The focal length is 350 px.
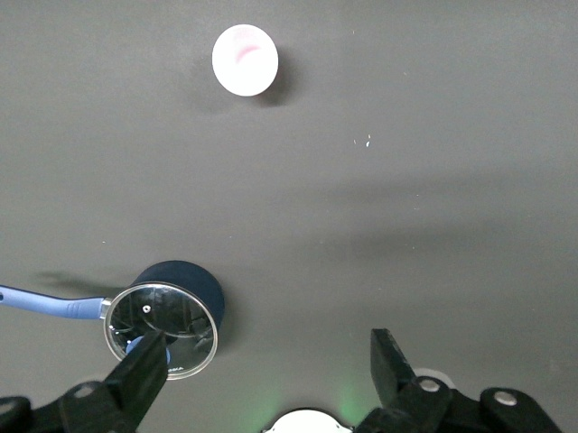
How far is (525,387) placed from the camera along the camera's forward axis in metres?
0.644

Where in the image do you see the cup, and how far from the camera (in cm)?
(244,60), 47.3 cm

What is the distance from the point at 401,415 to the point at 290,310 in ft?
1.743

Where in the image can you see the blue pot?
[171,306]

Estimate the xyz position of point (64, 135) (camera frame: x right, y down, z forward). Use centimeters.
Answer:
(-33.8, -12.6, 51.7)

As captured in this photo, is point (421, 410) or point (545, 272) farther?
point (545, 272)

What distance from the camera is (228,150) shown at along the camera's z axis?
51.8 cm

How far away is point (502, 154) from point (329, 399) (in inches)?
20.62

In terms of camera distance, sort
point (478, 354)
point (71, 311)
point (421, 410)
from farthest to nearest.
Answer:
point (478, 354) > point (71, 311) > point (421, 410)

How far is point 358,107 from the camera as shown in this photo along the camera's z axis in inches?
19.39

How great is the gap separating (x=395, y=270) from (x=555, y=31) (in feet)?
1.282

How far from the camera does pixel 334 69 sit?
0.477 metres

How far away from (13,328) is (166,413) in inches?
12.75

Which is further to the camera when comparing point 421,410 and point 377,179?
point 377,179

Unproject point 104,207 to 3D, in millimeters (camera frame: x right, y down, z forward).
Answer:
(-298, -20, 553)

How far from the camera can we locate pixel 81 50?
47.8cm

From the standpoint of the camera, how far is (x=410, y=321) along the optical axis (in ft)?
1.985

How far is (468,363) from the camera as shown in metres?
0.631

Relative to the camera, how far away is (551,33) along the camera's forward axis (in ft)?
1.491
